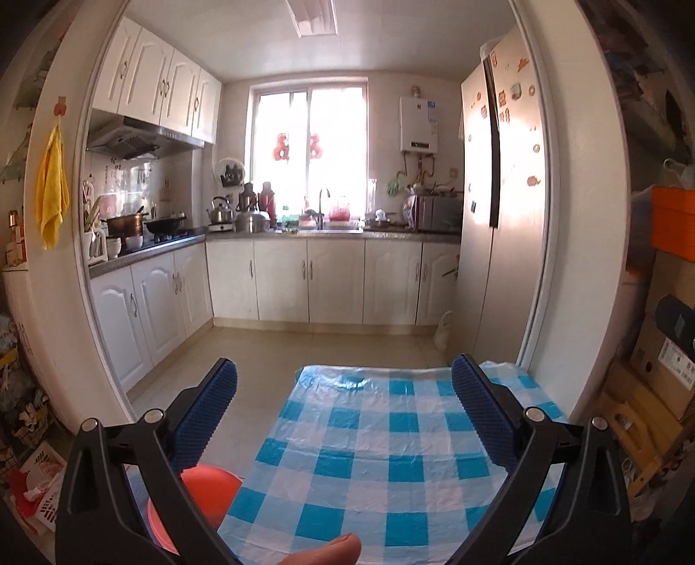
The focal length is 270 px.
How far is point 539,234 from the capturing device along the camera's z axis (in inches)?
26.43

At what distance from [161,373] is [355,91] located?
275.6cm

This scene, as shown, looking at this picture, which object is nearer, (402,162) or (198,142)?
(198,142)

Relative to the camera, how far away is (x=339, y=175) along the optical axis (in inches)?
88.19

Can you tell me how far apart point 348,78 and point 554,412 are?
270.3 centimetres

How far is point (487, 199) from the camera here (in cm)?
106.9

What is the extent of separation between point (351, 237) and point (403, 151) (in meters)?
0.979

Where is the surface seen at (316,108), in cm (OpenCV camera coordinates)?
(-25.2, -163.6, 209.4)

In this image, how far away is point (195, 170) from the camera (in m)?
1.941

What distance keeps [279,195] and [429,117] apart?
153.5 cm

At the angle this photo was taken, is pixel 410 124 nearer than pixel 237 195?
Yes

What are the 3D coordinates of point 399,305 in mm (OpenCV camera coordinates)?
(411, 158, 1927)

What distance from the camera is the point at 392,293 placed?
1.904 m

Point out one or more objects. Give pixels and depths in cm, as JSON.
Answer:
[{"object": "blue-and-white checked plastic cloth", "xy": [374, 456], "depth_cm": 35.6}, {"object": "tall fridge", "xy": [500, 196], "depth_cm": 94.0}, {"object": "red-orange plastic basin", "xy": [204, 491], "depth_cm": 34.5}]

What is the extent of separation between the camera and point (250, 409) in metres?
1.187

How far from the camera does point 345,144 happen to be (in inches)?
85.33

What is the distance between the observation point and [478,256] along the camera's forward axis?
119.3cm

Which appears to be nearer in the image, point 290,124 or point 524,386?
point 524,386
